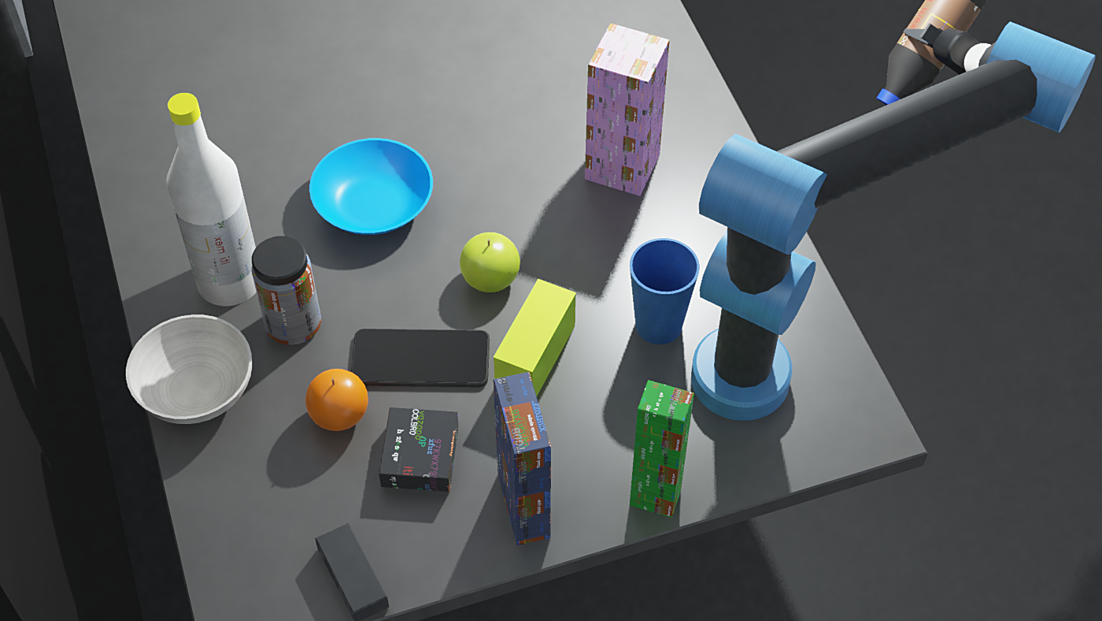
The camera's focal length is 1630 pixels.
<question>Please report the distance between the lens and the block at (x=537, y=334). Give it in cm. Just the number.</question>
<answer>179</answer>
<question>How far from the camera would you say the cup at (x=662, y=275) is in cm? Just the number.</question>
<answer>184</answer>
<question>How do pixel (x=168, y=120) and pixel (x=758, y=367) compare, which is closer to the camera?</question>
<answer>pixel (x=758, y=367)</answer>
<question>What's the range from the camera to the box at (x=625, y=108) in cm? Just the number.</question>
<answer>187</answer>
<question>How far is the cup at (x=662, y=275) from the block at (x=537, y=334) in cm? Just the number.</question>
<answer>17</answer>
